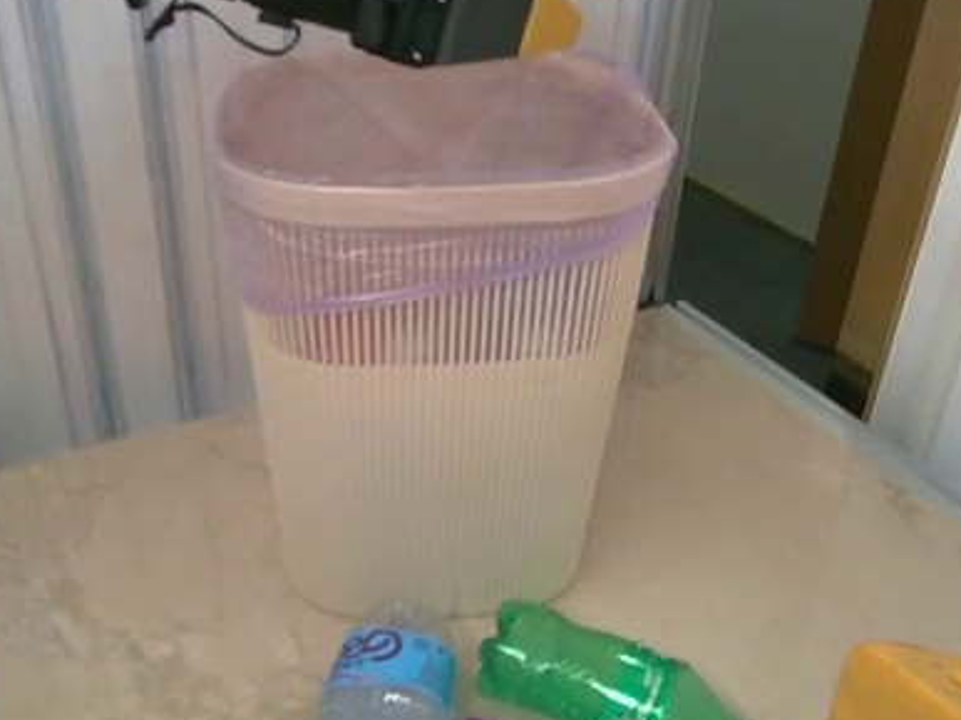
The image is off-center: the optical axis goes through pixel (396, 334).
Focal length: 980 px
(1) Please determine the vector pointing from the gripper's fingertips to the blue-capped bottle, with components in mm along the camera axes (x right, y down, z forward).
Solution: (-5, 160, 416)
